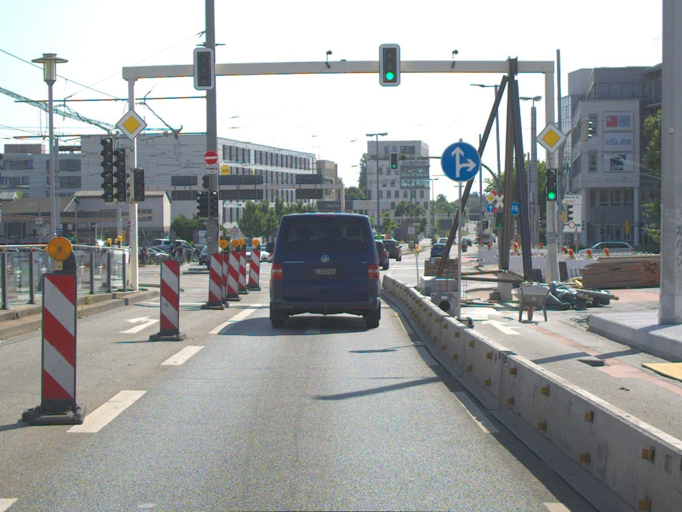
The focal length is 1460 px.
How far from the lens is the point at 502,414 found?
12.4 m

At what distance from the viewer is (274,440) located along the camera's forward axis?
10.9 m

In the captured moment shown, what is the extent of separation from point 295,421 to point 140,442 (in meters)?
1.65

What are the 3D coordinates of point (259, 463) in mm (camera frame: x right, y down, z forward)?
(-544, 1367, 9711)

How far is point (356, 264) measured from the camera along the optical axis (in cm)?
2370

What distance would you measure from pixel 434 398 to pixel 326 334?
9.18 metres

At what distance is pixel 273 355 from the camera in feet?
60.9

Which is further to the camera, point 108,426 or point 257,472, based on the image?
point 108,426

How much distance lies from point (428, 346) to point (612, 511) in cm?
1229

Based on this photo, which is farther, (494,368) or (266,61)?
(266,61)

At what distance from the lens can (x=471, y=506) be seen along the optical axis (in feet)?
27.1

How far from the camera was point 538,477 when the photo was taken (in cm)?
926

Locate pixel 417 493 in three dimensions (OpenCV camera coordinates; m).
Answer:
(0.45, 1.40, 8.67)

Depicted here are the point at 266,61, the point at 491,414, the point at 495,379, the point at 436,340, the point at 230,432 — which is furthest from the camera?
the point at 266,61

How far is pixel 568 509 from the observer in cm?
821

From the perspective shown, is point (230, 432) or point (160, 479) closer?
point (160, 479)

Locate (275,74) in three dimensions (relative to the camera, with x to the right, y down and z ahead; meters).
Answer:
(-1.67, -4.59, 37.13)

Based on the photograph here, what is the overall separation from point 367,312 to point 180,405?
11059 mm

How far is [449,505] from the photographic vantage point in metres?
8.23

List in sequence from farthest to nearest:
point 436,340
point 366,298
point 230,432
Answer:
1. point 366,298
2. point 436,340
3. point 230,432

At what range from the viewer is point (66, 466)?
31.4ft

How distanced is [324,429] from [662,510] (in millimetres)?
4768

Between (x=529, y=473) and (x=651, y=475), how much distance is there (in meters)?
1.97
